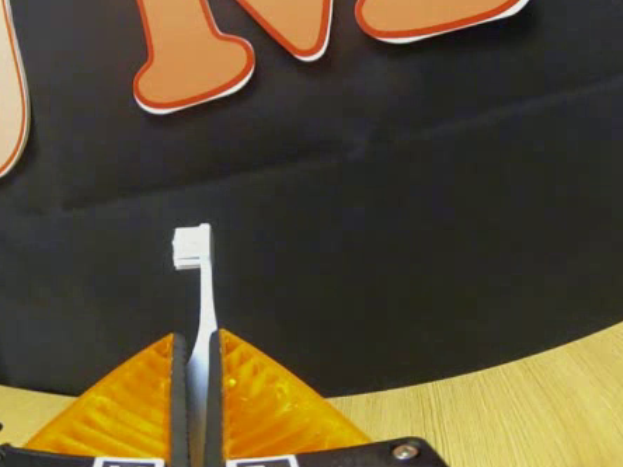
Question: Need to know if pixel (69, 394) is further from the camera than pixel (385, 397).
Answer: Yes

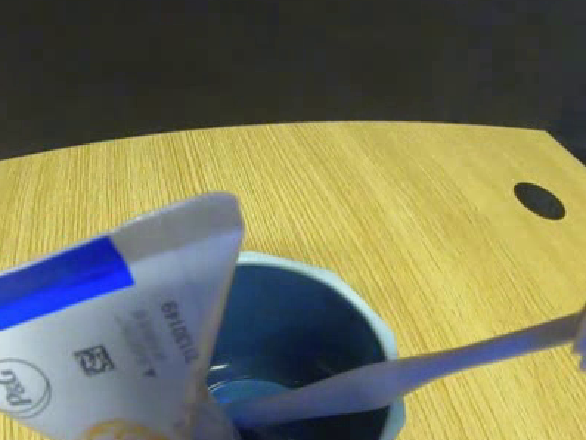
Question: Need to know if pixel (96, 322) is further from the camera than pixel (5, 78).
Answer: No

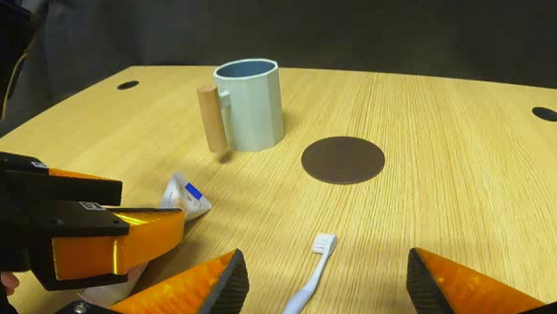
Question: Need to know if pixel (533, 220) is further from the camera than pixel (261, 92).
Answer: No

